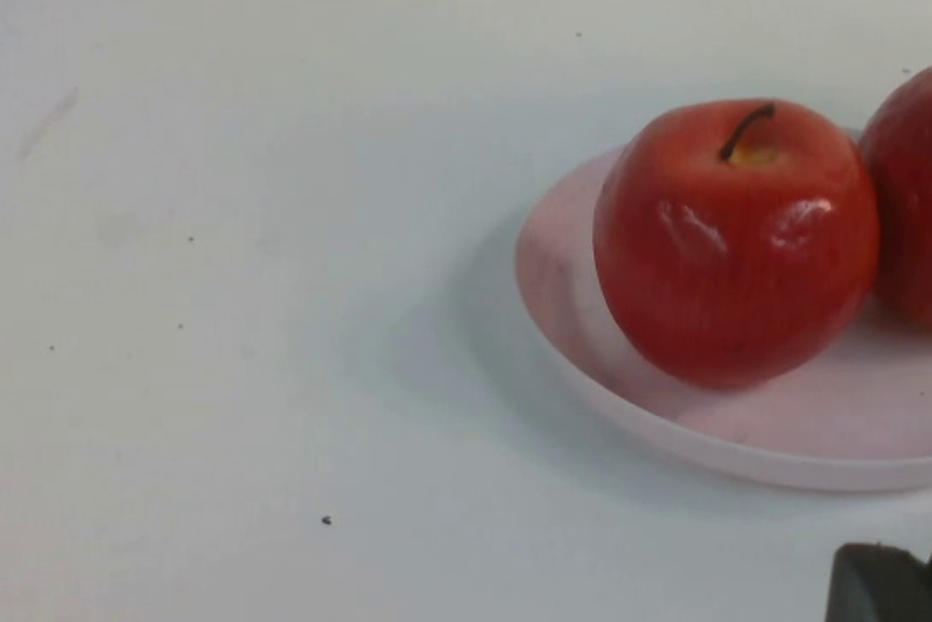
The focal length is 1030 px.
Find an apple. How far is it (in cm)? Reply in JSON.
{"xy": [735, 220], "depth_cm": 26.3}
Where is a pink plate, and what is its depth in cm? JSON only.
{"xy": [895, 406], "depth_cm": 30.6}
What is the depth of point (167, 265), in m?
0.38
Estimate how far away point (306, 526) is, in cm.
28.2
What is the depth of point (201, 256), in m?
0.38
